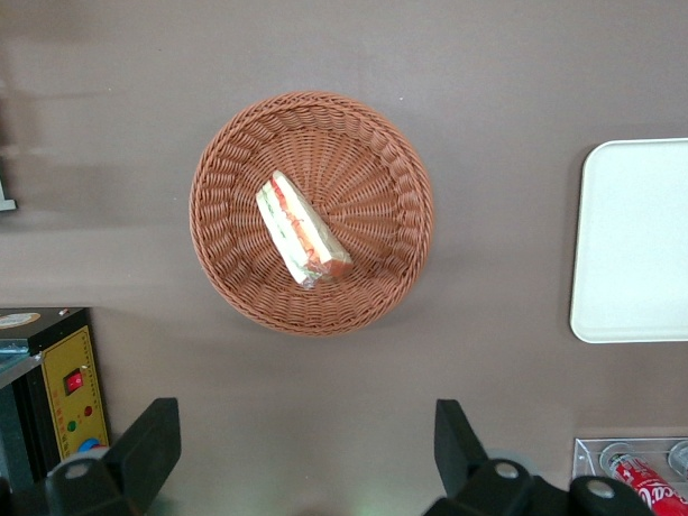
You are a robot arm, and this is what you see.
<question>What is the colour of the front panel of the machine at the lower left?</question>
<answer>Yellow.</answer>
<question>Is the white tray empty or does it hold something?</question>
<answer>The visible part of the white tray is empty.</answer>
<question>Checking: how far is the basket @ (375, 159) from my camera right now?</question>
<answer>0.544 m</answer>
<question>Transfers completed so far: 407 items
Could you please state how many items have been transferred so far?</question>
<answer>A total of 407 items have been transferred so far.</answer>
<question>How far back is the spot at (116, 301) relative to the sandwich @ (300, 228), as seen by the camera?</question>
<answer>0.129 m</answer>
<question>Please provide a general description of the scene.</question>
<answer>A round woven basket holding a wrapped sandwich rests on a plain grey surface, with a white tray to its right. A black and yellow machine stands at the lower left, and a clear container holding a red can is at the lower right. Two dark gripper fingers extend into view from the bottom edge.</answer>
